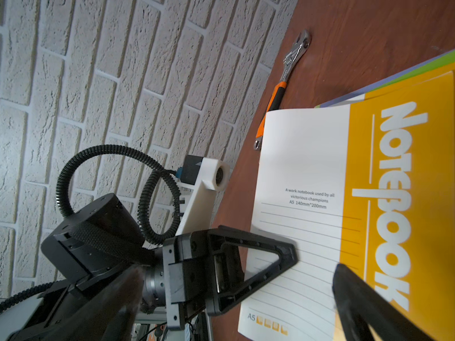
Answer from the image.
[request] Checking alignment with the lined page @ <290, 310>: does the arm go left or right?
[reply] right
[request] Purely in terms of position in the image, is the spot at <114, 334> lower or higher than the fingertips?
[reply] lower
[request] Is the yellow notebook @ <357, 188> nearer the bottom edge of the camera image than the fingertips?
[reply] no
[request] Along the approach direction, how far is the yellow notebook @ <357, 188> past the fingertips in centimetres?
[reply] ~7.4cm
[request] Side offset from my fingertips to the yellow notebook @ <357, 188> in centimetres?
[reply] 9.8cm right
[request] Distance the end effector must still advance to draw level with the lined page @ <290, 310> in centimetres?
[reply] ~3.8cm
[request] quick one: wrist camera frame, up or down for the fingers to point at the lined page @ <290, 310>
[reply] down
